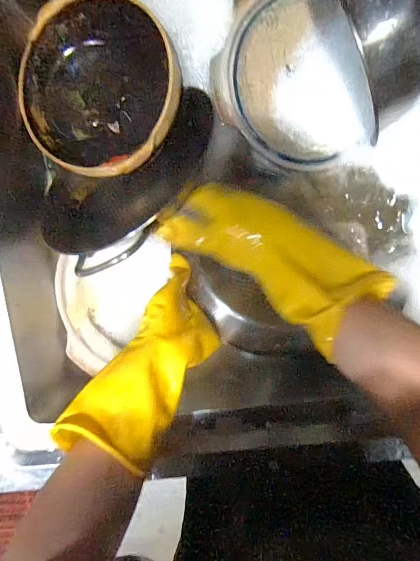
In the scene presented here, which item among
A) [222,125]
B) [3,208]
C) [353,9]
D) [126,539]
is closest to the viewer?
[126,539]

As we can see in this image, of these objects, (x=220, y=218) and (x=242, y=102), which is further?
(x=242, y=102)

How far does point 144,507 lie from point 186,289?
8.81 inches

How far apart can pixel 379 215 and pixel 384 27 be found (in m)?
0.210

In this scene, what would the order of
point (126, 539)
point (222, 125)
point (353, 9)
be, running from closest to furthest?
point (126, 539)
point (353, 9)
point (222, 125)

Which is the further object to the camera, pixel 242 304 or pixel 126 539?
pixel 242 304

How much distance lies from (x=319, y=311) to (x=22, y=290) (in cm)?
32.9

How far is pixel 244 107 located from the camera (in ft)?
1.478

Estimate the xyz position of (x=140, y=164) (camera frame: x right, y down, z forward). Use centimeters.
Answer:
(-8.3, -13.8, 42.5)

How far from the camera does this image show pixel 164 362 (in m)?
0.345

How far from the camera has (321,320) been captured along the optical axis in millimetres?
302

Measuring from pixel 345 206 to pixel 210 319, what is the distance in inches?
9.50

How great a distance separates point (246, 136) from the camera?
451 millimetres

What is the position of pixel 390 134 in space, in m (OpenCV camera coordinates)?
(0.237, -0.190, 0.453)

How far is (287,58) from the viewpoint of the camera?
45.7 cm

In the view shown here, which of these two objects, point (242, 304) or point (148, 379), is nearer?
point (148, 379)

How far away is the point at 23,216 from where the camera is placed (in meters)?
0.430

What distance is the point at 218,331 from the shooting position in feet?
1.338

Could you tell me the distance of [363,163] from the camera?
46.6 centimetres

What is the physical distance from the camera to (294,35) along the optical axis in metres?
0.455

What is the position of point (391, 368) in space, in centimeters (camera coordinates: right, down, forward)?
(13.7, 6.6, 25.2)

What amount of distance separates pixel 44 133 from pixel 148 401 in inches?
14.69

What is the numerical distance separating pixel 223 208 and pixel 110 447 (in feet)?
0.816
